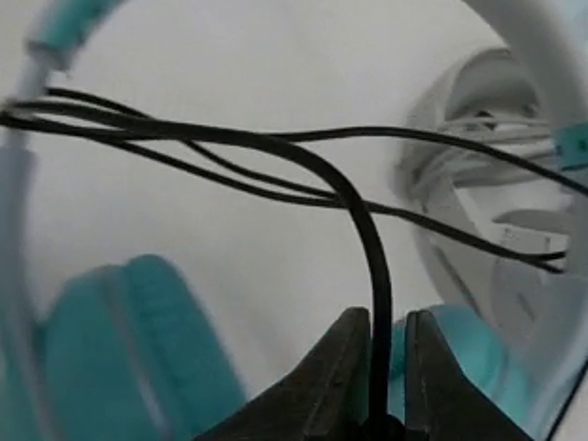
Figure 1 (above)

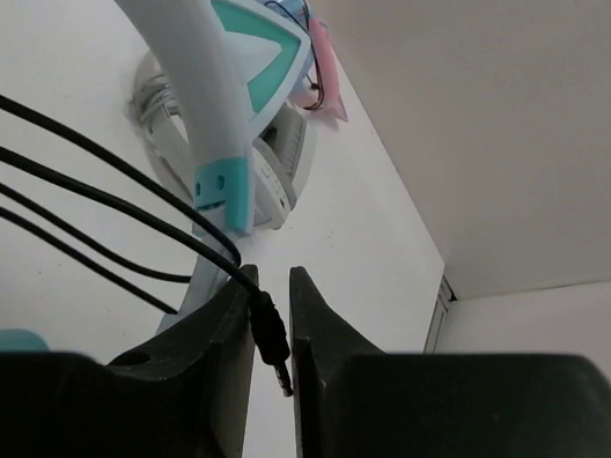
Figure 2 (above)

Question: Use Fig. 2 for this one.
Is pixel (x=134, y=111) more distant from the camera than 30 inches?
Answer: no

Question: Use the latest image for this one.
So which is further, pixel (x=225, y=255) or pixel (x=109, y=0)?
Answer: pixel (x=109, y=0)

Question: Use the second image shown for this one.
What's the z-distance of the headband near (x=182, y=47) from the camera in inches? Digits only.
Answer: 5.2

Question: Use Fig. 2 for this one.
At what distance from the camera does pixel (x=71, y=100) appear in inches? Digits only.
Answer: 14.9

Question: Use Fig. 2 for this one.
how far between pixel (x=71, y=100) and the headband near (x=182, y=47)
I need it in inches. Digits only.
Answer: 11.9

